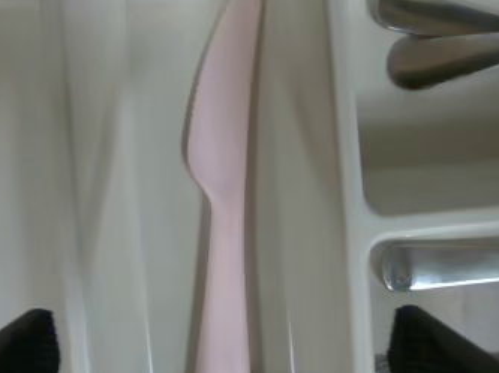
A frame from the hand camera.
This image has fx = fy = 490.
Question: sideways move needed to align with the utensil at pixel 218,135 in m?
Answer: left by 0.003 meters

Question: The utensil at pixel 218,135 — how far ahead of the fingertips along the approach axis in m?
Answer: around 0.100 meters

